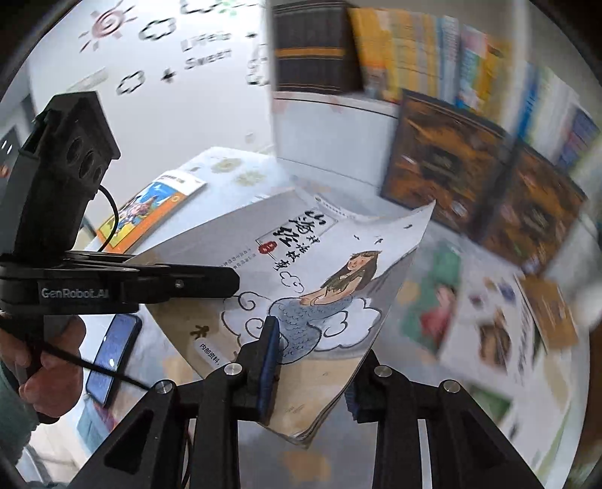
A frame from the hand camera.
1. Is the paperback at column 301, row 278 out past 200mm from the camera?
No.
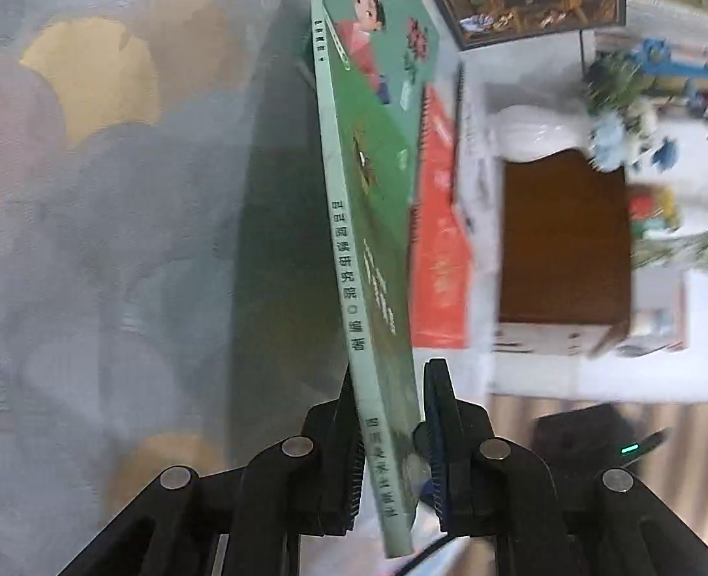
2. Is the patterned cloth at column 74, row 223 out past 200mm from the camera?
No.
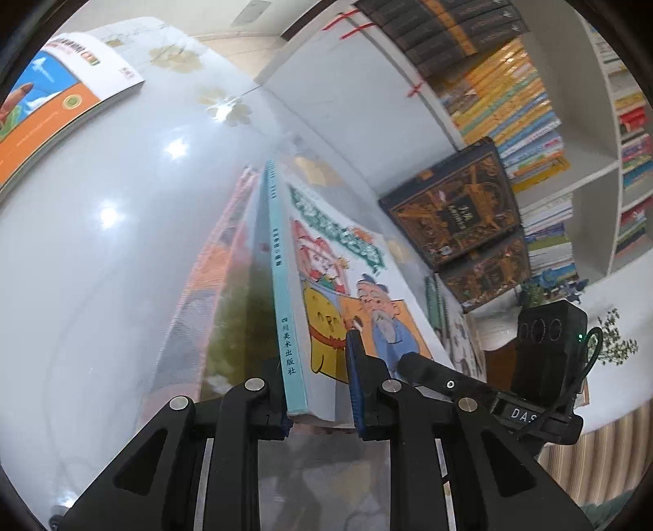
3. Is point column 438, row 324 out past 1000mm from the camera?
No.
